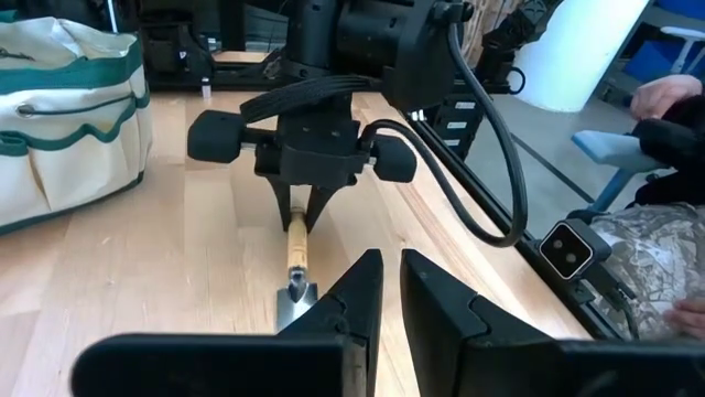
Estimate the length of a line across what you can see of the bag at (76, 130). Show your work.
Real size ≈ 15.6 cm
Edge pixels: (76, 23), (76, 207)
Size in the image = 207 - 23 = 184 px
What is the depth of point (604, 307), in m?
0.34
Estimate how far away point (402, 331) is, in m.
0.29
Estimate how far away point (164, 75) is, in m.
0.52
